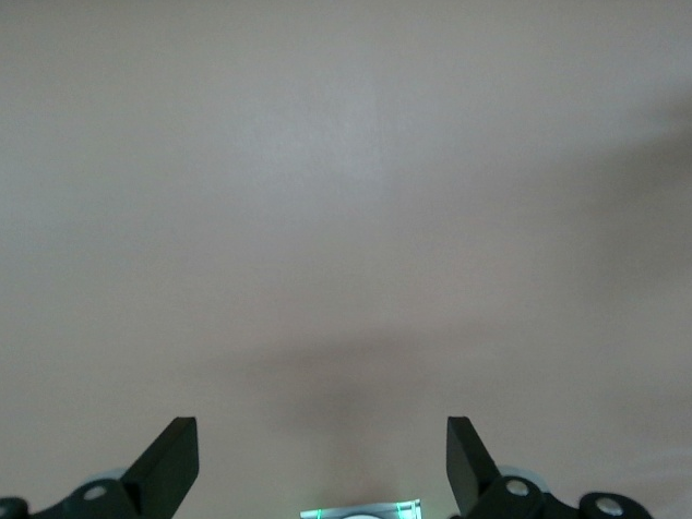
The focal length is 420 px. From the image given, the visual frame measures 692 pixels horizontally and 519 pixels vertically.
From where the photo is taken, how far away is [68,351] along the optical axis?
0.63 metres

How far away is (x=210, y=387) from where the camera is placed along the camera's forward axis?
63.9 centimetres

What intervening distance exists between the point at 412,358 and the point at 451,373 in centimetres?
6.4

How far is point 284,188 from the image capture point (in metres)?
0.59

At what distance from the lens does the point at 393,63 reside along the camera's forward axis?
56.8 cm

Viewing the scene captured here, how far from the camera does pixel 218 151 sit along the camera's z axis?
58.6 centimetres

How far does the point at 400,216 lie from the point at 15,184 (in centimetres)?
54.4

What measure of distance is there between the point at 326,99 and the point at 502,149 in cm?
25.1

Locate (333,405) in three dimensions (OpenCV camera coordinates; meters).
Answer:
(-0.019, 0.223, 0.643)

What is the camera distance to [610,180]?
583 millimetres

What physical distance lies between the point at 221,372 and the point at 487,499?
0.59 m

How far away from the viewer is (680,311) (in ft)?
1.99

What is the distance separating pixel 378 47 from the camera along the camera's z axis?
1.851 ft

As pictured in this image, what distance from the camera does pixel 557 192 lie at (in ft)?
1.93

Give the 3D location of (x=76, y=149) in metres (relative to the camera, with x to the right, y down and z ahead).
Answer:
(-0.374, -0.152, 0.589)

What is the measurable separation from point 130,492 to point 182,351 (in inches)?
22.13

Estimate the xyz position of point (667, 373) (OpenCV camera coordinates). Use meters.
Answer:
(0.482, 0.171, 0.621)

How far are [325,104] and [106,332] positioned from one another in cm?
46.1
